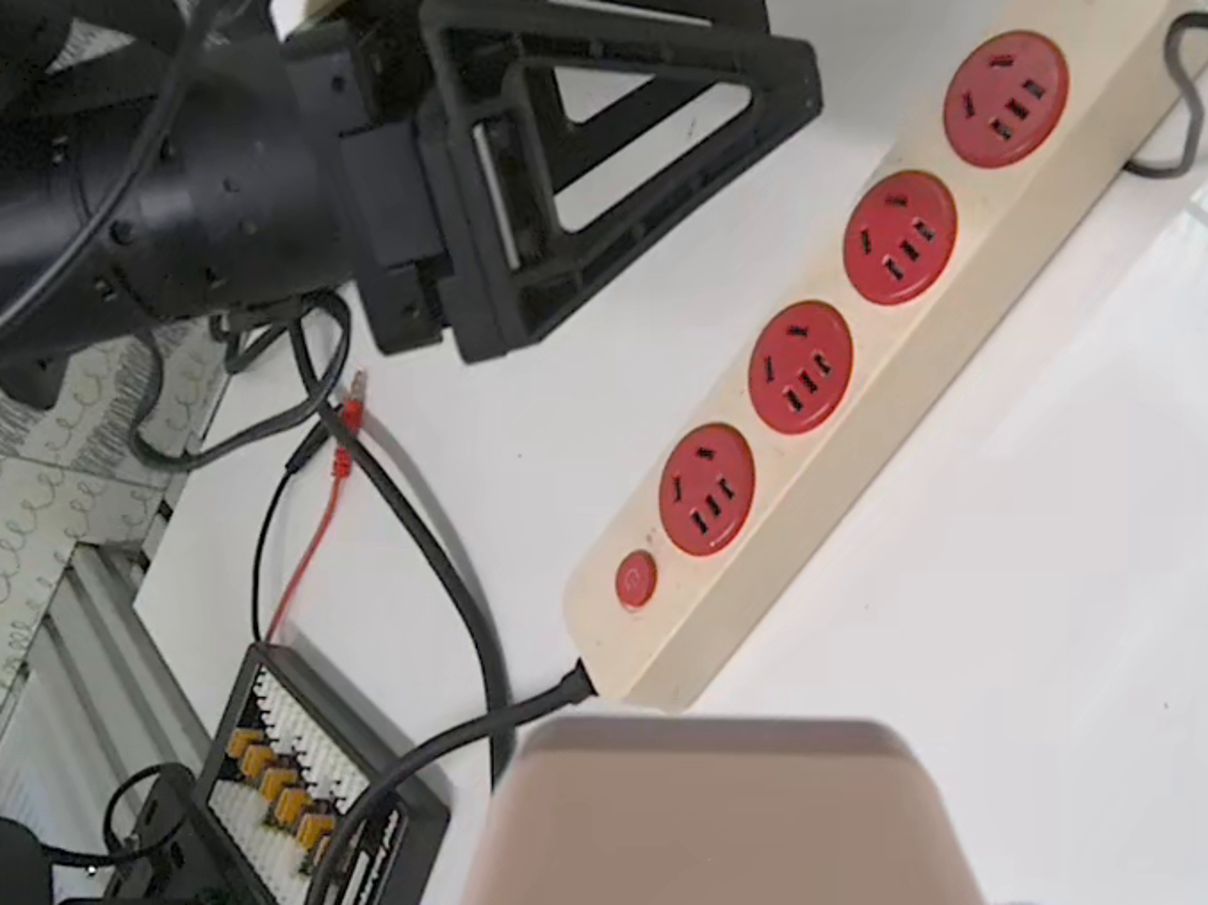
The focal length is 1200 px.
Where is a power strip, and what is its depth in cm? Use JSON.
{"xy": [996, 170], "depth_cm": 32.8}
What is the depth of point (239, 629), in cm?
56.9
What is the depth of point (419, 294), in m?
0.257
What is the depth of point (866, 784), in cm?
9.5
